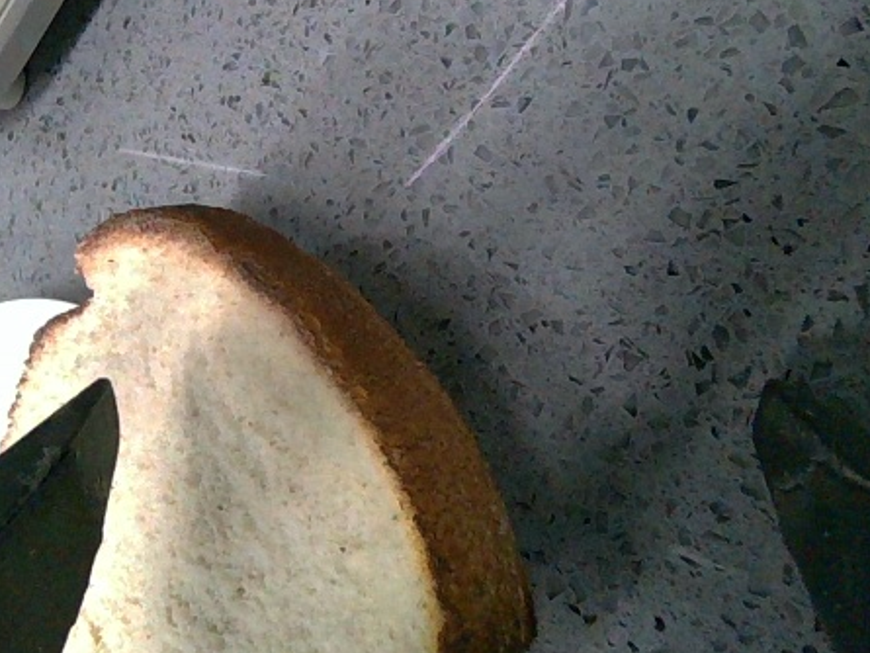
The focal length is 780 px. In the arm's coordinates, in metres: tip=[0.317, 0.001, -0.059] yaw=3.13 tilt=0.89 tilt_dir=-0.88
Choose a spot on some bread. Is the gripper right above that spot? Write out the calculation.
Bread: at (307, 522)
Going straight down, the gripper lands at: (419, 402)
Gap right in the picture ~ -0.011 m
Gap up in the picture ~ -0.015 m
Picture right, in the arm's axes = (cos(yaw), sin(yaw)) = (cos(3.13), sin(3.13)) = (-1.000, 0.012)
Picture up, in the arm's axes = (-sin(yaw), cos(yaw)) = (-0.012, -1.000)
Move = gap right * picture right + gap up * picture up = -0.011 * (-1.000, 0.012) + (-0.015) * (-0.012, -1.000) = (0.011, 0.015) m
New position = tip + move = (0.317, 0.001) + (0.011, 0.015) = (0.328, 0.016) m
Length of the move = sqrt(0.011**2 + 0.015**2) = 0.019 m
Lined up (within 0.02 m)? 0.019 < 0.02, so yes
